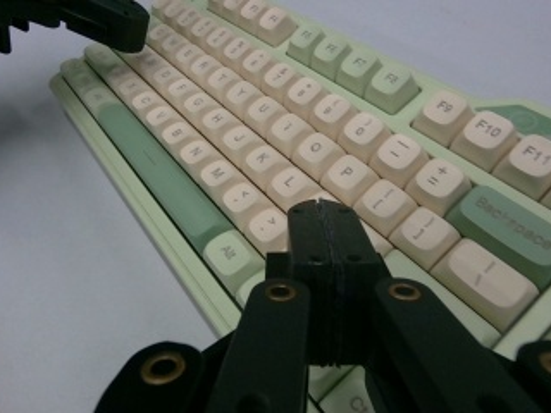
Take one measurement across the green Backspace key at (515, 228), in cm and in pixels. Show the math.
Actual size ~ 1.7 cm
Edges: (496, 255), (527, 212)
Size in the image = sqrt((527 - 496)**2 + (255 - 212)**2) = 53 px
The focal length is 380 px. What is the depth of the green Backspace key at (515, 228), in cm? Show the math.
Depth = focal length * actual size / size in the image = 380 * 1.7 / 53 = 12.2 cm
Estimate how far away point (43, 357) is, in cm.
16.5
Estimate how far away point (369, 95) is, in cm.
17.0
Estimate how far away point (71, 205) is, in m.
0.214
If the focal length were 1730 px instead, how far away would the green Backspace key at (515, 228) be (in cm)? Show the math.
Depth = focal length * actual size / size in the image = 1730 * 1.7 / 53 = 55.5 cm
